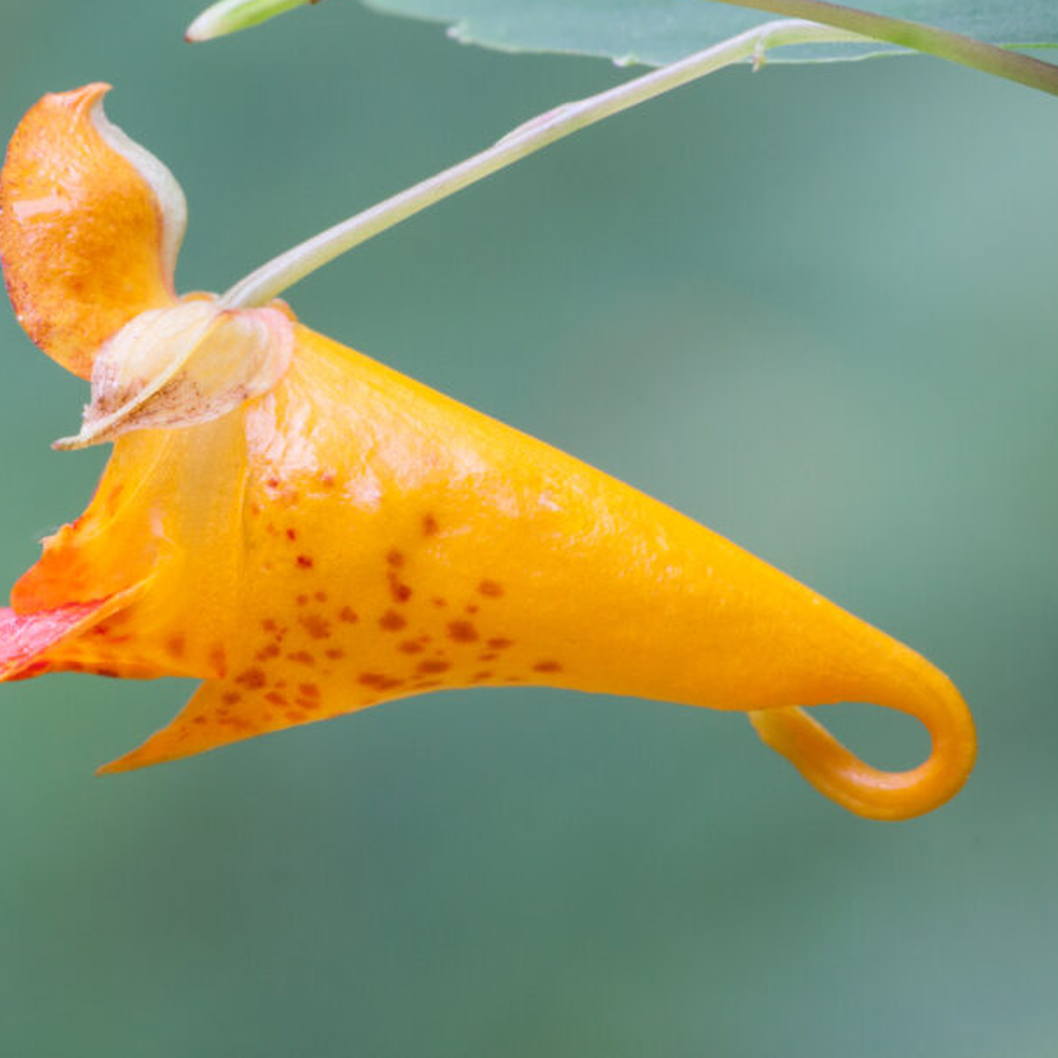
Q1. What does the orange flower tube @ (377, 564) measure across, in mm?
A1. Around 8 millimetres, I'd say.

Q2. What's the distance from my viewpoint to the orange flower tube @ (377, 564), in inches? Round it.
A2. I'd estimate 2 inches.

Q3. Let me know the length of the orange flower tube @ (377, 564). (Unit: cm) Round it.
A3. Probably 2 centimetres.

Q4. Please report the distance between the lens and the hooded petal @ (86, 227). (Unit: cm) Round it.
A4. Around 6 centimetres.

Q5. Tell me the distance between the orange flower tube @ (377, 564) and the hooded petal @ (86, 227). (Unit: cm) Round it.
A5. 1 centimetre

